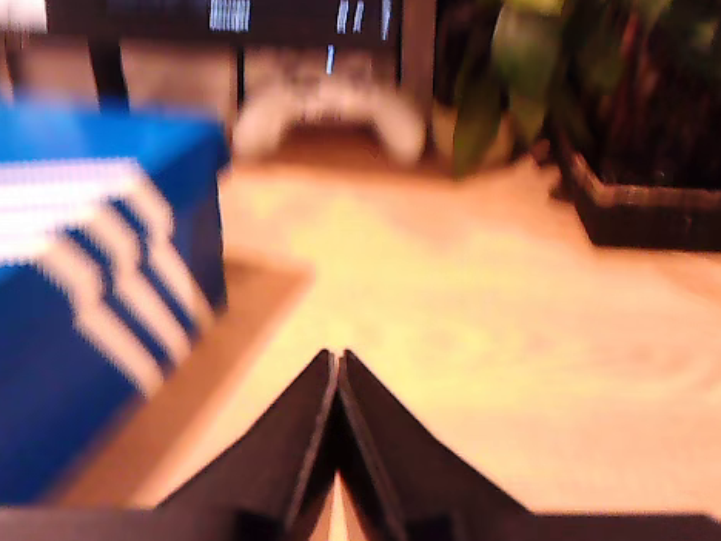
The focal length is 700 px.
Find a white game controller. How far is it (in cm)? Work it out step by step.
Pixel: (282, 107)
Opposite edges: (240, 116), (424, 123)
Size in pixels = sqrt((424 - 240)^2 + (123 - 116)^2) = 184 px
Physical size ≈ 15.2 cm
Depth = focal length * physical size / size in pixels = 700 * 15.2 / 184 = 57.8 cm
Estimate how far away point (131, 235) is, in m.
0.291
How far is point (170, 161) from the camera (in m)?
0.308
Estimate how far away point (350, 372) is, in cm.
11.9
